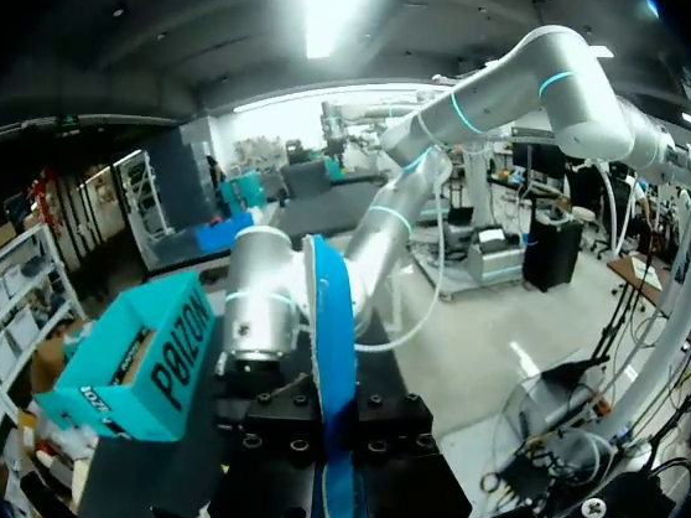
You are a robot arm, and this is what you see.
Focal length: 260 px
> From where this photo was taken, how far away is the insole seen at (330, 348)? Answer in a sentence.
The depth at the insole seen at (330, 348) is 0.09 meters.
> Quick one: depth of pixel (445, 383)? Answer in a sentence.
Relative to the camera, pixel (445, 383) sits at a depth of 1.15 meters.
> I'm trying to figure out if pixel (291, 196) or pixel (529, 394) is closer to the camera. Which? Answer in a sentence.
Comparing pixel (291, 196) and pixel (529, 394), the smaller distance from the camera belongs to pixel (529, 394).
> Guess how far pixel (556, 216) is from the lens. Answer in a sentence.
The distance between the lens and pixel (556, 216) is 1.50 meters.
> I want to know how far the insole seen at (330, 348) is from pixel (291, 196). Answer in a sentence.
The insole seen at (330, 348) and pixel (291, 196) are 2.20 meters apart.
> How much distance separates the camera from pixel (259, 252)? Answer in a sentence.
From the viewpoint of this photo, pixel (259, 252) is 0.36 meters away.
